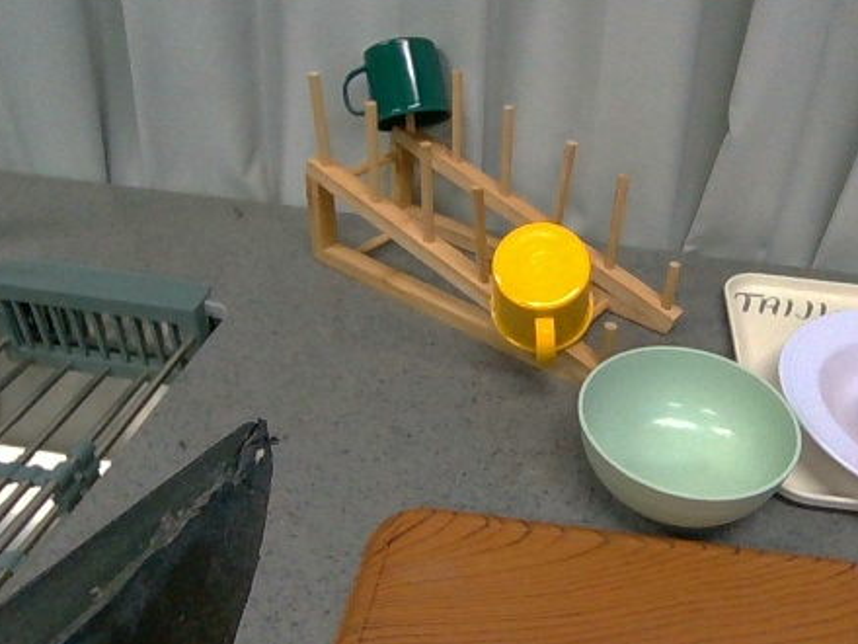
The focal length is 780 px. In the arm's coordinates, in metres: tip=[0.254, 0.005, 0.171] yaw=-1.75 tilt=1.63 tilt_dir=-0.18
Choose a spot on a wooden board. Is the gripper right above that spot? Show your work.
Wooden board: pixel (506, 641)
Spot straight below the gripper: below the image
Gap right in the image ~ -0.007 m
Gap up in the image ~ 0.195 m
Image right, in the arm's axes = (cos(yaw), sin(yaw)) = (cos(-1.75), sin(-1.75)) = (-0.178, -0.984)
Image up, in the arm's axes = (-sin(yaw), cos(yaw)) = (0.984, -0.178)
Move = gap right * image right + gap up * image up = -0.007 * (-0.178, -0.984) + 0.195 * (0.984, -0.178) = (0.193, -0.028) m
Goal = tip + move = (0.254, 0.005) + (0.193, -0.028) = (0.447, -0.023) m
Distance to move = sqrt(0.193**2 + (-0.028)**2) = 0.195 m
Lined up (within 0.02 m)? 0.195 >= 0.02, so no
